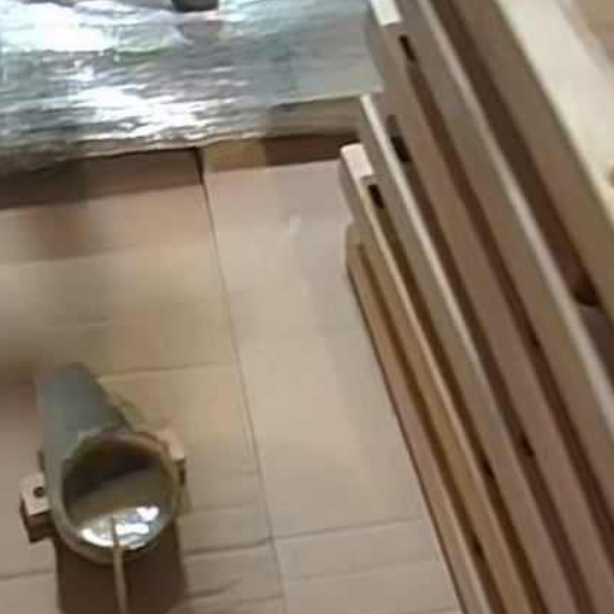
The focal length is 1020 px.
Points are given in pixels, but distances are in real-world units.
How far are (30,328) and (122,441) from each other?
195 millimetres

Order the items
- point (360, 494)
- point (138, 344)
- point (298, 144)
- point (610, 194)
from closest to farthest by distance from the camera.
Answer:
point (610, 194) → point (360, 494) → point (138, 344) → point (298, 144)

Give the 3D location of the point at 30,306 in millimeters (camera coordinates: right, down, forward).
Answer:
(-231, -1, 849)

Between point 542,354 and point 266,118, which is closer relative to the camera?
point 542,354

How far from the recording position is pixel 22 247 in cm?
89.3

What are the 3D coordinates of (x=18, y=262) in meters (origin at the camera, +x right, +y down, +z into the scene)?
(-0.251, -0.039, 0.881)

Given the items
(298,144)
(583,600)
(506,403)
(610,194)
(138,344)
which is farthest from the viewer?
(298,144)

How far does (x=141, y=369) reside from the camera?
0.802 meters

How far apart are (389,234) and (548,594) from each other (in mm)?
284

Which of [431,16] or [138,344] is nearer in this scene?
[431,16]

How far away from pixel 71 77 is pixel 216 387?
35.0 centimetres

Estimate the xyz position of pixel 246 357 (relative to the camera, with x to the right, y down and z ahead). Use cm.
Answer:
(-4.9, 4.0, 81.6)

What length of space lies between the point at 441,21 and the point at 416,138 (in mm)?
91

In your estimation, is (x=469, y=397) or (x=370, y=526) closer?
(x=469, y=397)

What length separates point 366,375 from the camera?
2.669 ft

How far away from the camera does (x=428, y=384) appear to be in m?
0.693

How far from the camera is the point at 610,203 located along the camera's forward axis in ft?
1.417

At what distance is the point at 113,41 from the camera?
3.192ft

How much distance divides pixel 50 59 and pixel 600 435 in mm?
679

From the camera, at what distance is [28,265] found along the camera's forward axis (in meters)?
0.881

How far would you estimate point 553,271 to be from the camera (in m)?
0.490

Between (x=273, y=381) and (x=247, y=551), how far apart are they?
144mm

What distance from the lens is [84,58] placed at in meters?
0.958
